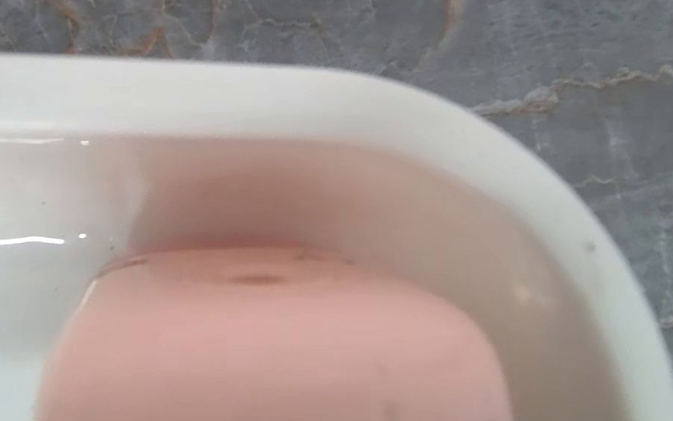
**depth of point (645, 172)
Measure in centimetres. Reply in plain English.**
From the viewpoint of this photo, point (645, 172) is 16.8 centimetres away.

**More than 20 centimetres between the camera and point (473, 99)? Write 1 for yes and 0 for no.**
0

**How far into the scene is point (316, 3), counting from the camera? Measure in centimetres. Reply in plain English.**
The estimated depth of point (316, 3) from the camera is 13.2 centimetres.

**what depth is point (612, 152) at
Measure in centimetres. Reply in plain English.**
Point (612, 152) appears at a camera distance of 16.4 centimetres.

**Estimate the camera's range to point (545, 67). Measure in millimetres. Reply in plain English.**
The depth of point (545, 67) is 155 millimetres.

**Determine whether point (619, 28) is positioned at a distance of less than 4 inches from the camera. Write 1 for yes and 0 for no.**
0

